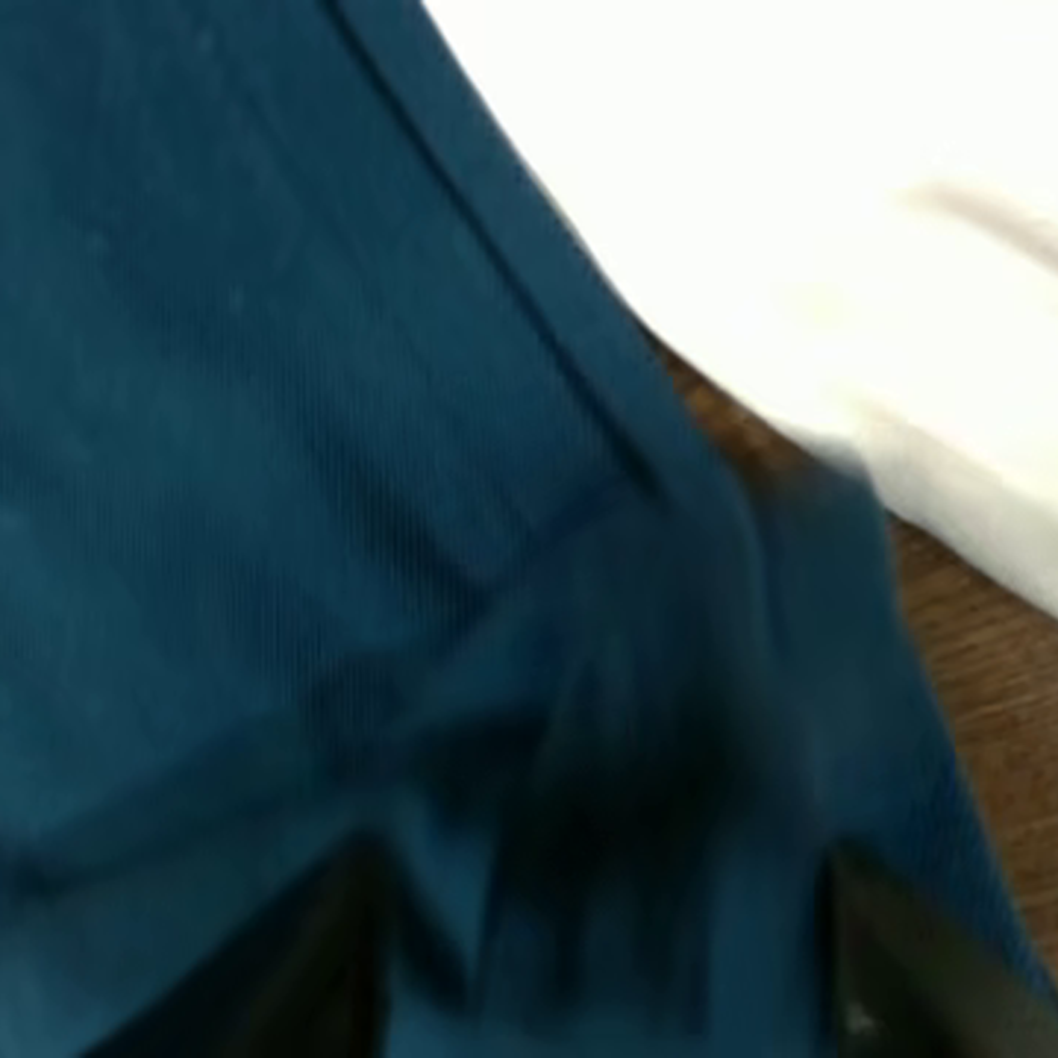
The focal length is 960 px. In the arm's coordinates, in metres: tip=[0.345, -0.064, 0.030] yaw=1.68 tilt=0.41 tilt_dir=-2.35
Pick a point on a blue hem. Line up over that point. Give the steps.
Blue hem: pixel (656, 739)
Going straight down, the gripper lands at: (683, 762)
Offset right in the image: about -0.004 m
Offset up in the image: about 0.002 m
Image right, in the arm's axes = (cos(yaw), sin(yaw)) = (cos(1.68), sin(1.68)) = (-0.109, 0.994)
Image up, in the arm's axes = (-sin(yaw), cos(yaw)) = (-0.994, -0.109)
Move = offset right * image right + offset up * image up = -0.004 * (-0.109, 0.994) + 0.002 * (-0.994, -0.109) = (-0.002, -0.004) m
New position = tip + move = (0.345, -0.064) + (-0.002, -0.004) = (0.343, -0.068) m
Distance to move = sqrt((-0.002)^2 + (-0.004)^2) = 0.004 m
Lined up before moving (within 0.02 m)? 0.004 < 0.02, so yes
